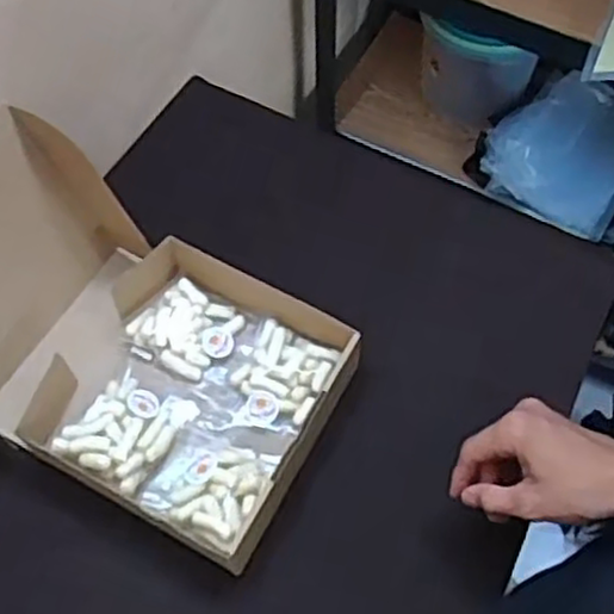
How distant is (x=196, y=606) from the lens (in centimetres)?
72.3

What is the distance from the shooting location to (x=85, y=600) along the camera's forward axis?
72.4 centimetres

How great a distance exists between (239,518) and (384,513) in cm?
13.0

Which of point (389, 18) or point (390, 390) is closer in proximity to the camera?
point (390, 390)

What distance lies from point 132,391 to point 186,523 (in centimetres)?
13.1

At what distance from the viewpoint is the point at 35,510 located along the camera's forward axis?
74.6cm

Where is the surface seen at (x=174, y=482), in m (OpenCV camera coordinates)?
(-0.109, 0.144, 0.729)

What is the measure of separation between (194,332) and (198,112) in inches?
10.37

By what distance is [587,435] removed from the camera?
586 millimetres

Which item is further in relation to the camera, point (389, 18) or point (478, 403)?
point (389, 18)

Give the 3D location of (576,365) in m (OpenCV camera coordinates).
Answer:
(0.262, 0.055, 0.773)

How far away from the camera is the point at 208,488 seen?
0.722 m

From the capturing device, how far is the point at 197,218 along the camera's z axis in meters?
0.778

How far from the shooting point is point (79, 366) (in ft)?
2.650

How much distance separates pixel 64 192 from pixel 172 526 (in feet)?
1.051

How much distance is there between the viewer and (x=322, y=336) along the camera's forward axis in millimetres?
768

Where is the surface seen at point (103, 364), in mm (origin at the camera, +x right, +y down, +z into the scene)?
(-193, 50, 813)

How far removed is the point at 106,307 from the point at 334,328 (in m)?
0.235

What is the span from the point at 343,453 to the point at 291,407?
2.52 inches

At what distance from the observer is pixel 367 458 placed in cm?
76.0
